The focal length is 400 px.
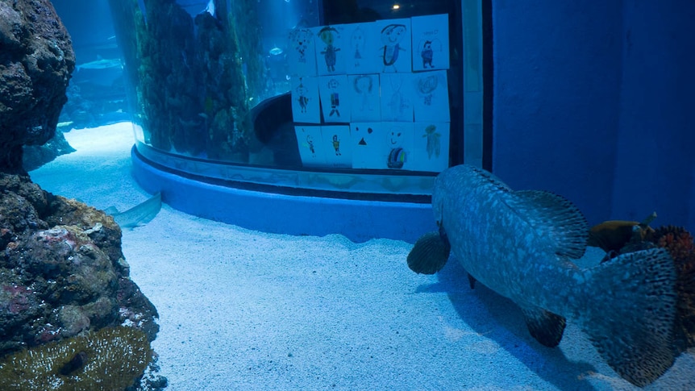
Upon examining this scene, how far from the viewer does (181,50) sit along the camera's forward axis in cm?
621

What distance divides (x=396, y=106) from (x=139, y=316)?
3.54 m

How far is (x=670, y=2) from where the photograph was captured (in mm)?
3205

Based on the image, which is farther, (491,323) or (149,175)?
(149,175)

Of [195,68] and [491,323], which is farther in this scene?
[195,68]

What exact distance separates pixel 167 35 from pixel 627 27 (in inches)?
243

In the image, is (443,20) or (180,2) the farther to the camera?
(180,2)

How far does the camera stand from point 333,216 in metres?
5.28

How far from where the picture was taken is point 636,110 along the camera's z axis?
3.75 meters

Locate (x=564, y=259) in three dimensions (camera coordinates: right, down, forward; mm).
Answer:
(1342, 398, 2459)

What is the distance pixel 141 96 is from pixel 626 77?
7.73 meters

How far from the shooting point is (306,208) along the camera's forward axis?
5.42 m

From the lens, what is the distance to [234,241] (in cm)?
549

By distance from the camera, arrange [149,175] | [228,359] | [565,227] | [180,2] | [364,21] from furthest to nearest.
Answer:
1. [149,175]
2. [180,2]
3. [364,21]
4. [228,359]
5. [565,227]

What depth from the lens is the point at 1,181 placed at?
3.02m

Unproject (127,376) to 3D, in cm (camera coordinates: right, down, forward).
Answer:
(-149, 123, 269)

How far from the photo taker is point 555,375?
266 cm

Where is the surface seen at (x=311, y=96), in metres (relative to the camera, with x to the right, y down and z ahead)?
(-0.48, -1.32, 5.30)

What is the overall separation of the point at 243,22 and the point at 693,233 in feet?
18.4

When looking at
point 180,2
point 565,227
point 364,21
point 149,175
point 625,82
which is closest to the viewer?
point 565,227

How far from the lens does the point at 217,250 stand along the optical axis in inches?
206

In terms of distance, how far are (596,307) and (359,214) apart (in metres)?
3.20

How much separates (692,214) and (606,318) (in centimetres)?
197
